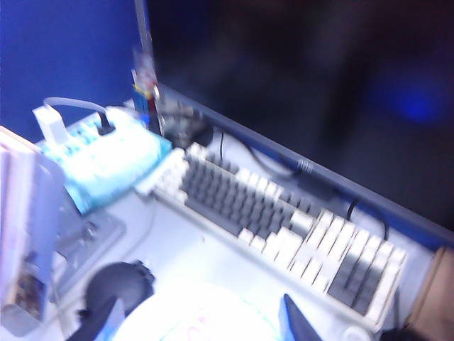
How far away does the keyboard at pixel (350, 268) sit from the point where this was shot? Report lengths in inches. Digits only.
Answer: 20.0
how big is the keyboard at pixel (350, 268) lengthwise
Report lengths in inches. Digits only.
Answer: 18.3
